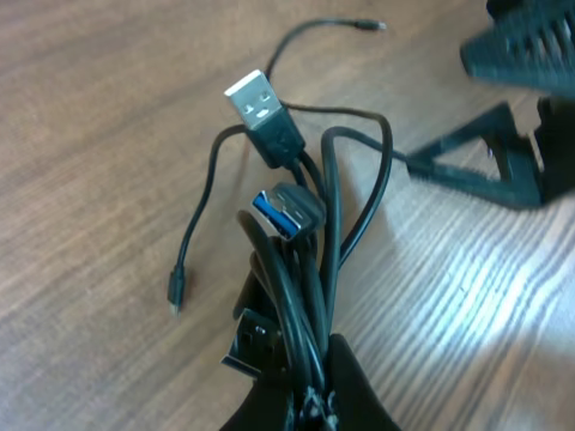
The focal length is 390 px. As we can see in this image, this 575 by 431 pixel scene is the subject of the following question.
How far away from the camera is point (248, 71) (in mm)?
288

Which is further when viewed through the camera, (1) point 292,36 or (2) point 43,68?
(1) point 292,36

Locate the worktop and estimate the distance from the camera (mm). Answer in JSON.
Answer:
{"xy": [52, 144], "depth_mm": 226}

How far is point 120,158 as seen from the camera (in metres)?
0.237

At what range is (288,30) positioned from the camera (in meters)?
0.313

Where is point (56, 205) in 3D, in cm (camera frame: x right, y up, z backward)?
(-12.4, 0.6, -21.8)

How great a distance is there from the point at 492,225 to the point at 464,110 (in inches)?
4.50

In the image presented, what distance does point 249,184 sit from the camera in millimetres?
259

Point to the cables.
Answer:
(291,240)

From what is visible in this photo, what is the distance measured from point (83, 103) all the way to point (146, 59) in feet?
0.171

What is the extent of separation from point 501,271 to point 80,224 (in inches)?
12.14

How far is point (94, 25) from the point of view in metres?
0.258

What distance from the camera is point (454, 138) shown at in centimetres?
22.7

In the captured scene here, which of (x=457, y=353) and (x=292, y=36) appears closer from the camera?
(x=457, y=353)

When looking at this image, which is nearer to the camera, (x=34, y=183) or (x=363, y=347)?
(x=34, y=183)

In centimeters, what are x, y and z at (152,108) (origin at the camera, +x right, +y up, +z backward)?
(-8.5, 6.8, -25.3)

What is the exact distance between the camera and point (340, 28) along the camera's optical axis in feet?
1.100

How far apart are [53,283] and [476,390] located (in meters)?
0.278

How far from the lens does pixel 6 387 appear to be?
0.186 meters
